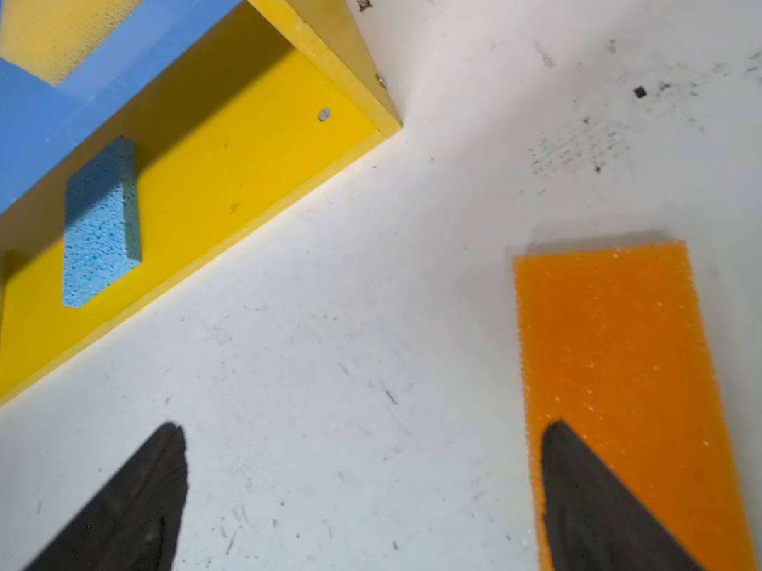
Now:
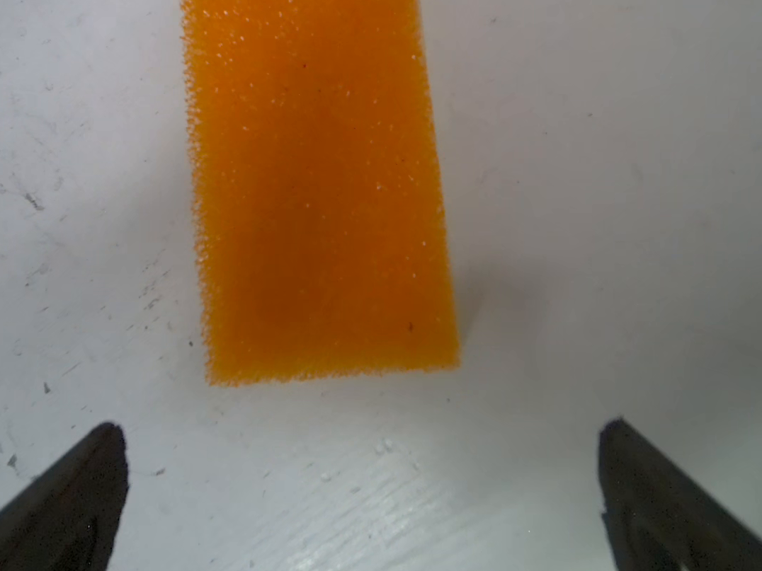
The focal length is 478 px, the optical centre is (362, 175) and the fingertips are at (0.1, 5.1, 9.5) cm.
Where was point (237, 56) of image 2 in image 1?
[556, 327]
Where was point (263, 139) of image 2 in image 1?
[579, 391]
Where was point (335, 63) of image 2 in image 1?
[634, 343]
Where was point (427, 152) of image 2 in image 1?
[720, 426]
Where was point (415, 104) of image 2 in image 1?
[704, 384]
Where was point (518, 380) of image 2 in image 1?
out of view
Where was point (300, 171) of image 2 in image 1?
[611, 422]
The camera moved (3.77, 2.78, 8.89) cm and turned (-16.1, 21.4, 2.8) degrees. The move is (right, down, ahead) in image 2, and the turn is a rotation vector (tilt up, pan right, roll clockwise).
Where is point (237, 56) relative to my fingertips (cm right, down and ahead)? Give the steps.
In image 1: (556, 327)
Lens distortion: small
Without the rotation = (556, 327) rotated by (16.1, -21.4, -2.8) degrees = (366, 176)
Shift in x = 366 − 237 = 129 px
Pixels from centre = 366 − 362 = 4 px
Depth = (focal length × move right − pixels from centre × move ahead) ÷ shift = (478 × 3.77 − 4 × 8.89) ÷ 129 = (1802.06 − 35.56) ÷ 129 = 1766.5 ÷ 129 = 13.7 cm
Right of the camera ≈ -3.6 cm
Down from the camera ≈ -3.2 cm
From the fingertips = (right, down, depth) − fingertips = (-3.6, -3.2, 13.7) − (0.1, 5.1, 9.5) = (-3.7, -8.3, 4.2) cm
Would closing now pinch that exact spot? no
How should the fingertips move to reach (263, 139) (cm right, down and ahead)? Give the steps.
In image 1: (579, 391)
Lens distortion: small
Without the rotation = (579, 391) rotated by (16.1, -21.4, -2.8) degrees = (384, 227)
Shift in x = 384 − 263 = 121 px
Pixels from centre = 384 − 362 = 22 px
Depth = (focal length × move right − pixels from centre × move ahead) ÷ shift = (478 × 3.77 − 22 × 8.89) ÷ 121 = (1802.06 − 195.58) ÷ 121 = 1606.48 ÷ 121 = 13.3 cm
Right of the camera = (x − centre x) × depth ÷ focal length = (263 − 362) × 13.3 ÷ 478 = -2.8 cm
Down from the camera = (y − centre y) × depth ÷ focal length = (139 − 175) × 13.3 ÷ 478 = -1.0 cm
From the fingertips = (right, down, depth) − fingertips = (-2.8, -1.0, 13.3) − (0.1, 5.1, 9.5) = (-2.9, -6.1, 3.8) cm
Would closing now pinch that exact spot? no
